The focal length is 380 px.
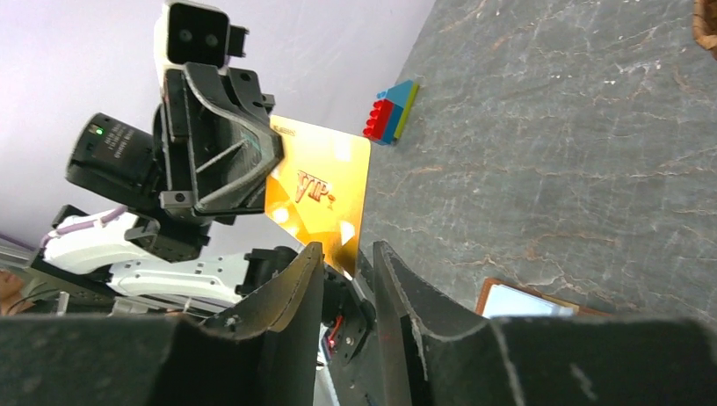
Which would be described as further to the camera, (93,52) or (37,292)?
(93,52)

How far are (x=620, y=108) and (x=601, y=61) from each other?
0.189 ft

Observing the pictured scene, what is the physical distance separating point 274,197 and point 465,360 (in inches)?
6.25

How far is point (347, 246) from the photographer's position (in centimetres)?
14.3

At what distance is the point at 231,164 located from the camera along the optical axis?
0.22 m

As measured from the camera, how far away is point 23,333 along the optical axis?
3.2 centimetres

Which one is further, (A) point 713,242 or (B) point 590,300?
(B) point 590,300

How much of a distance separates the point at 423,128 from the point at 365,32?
0.988ft

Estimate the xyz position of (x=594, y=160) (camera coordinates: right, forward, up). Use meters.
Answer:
(0.182, 0.295, 0.033)

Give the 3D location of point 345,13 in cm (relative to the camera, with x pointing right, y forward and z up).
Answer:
(-2.4, 71.8, 35.9)

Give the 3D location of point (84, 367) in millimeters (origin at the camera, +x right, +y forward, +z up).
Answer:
(-23, 31, -14)

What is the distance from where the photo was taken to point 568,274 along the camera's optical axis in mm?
278

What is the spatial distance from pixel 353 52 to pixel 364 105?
4.07 inches

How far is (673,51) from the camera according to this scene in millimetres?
272

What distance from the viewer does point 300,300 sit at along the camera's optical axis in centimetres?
8.7

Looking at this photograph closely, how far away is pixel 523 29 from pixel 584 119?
0.573 feet

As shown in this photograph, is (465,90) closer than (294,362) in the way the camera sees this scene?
No

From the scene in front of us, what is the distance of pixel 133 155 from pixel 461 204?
0.32 m

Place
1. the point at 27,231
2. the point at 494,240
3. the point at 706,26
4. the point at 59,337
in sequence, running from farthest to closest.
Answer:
the point at 27,231 > the point at 494,240 > the point at 706,26 > the point at 59,337

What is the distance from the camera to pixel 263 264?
49.7 cm

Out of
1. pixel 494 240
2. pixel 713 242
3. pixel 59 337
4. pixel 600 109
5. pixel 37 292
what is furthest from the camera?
pixel 37 292

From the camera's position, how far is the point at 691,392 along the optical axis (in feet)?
0.10

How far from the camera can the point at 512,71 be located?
1.387 ft
